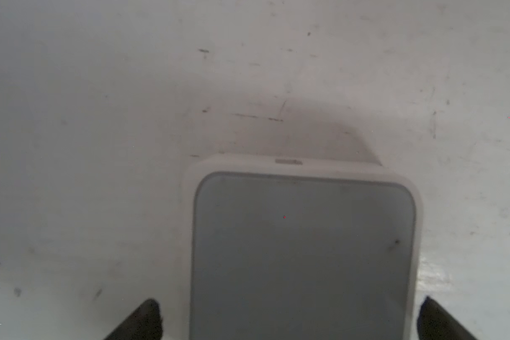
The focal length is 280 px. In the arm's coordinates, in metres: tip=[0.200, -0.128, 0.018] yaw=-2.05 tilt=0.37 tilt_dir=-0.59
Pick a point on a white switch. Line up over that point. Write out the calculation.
White switch: pixel (300, 288)
Where the gripper would land: (284, 313)
Error right in the picture ≈ 0.005 m
Error up in the picture ≈ 0.013 m
Picture right, in the arm's axes = (cos(yaw), sin(yaw)) = (cos(-2.05), sin(-2.05)) = (-0.461, -0.887)
Picture up, in the arm's axes = (-sin(yaw), cos(yaw)) = (0.887, -0.461)
Move = error right × picture right + error up × picture up = 0.005 × (-0.461, -0.887) + 0.013 × (0.887, -0.461) = (0.009, -0.010) m
Target = tip + move = (0.200, -0.128) + (0.009, -0.010) = (0.209, -0.138) m
Distance to move = √(0.009² + (-0.010)²) = 0.013 m
Lined up before the move (within 0.02 m)? 0.013 < 0.02, so yes
